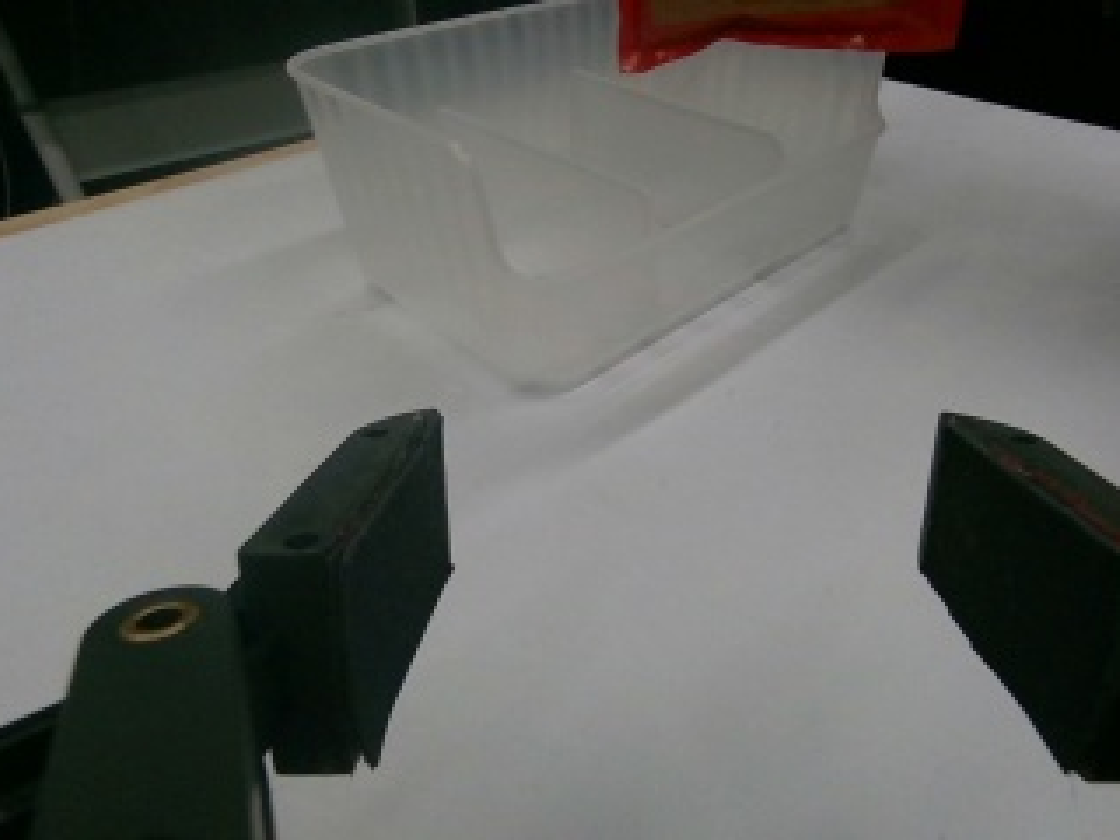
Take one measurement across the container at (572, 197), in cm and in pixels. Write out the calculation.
Real span ≈ 23.4 cm
Edges: (350, 235), (879, 130)
Apparent span = √((879 - 350)² + (235 - 130)²) = 539 px
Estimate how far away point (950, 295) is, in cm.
33.5
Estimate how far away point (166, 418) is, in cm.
26.5
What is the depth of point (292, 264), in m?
0.348
